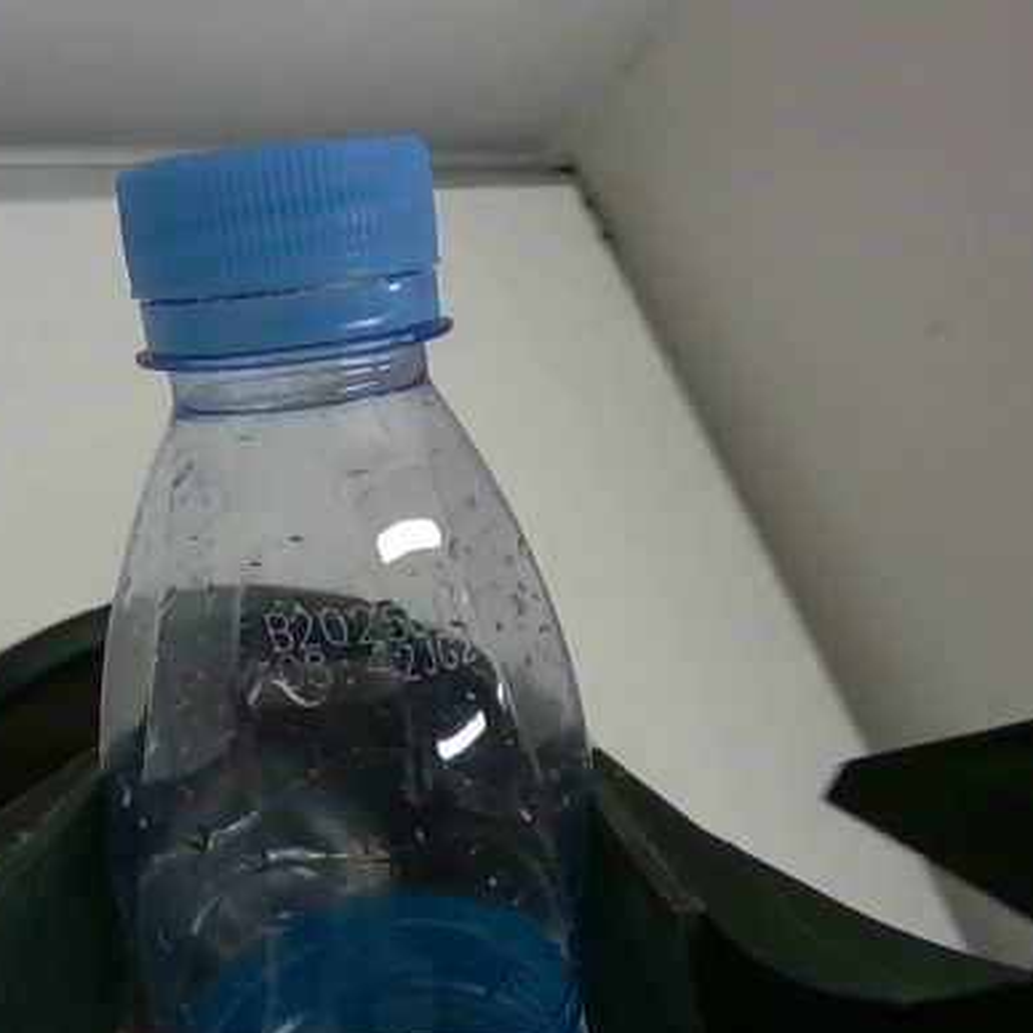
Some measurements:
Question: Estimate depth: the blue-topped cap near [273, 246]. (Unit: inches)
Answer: 3.8 in

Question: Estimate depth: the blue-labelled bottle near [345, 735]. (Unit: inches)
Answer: 4.1 in

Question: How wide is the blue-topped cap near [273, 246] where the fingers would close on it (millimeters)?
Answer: 18 mm

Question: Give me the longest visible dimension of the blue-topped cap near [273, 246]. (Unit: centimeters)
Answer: 3.0 cm

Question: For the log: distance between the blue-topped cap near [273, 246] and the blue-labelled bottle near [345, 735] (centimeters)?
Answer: 4.7 cm

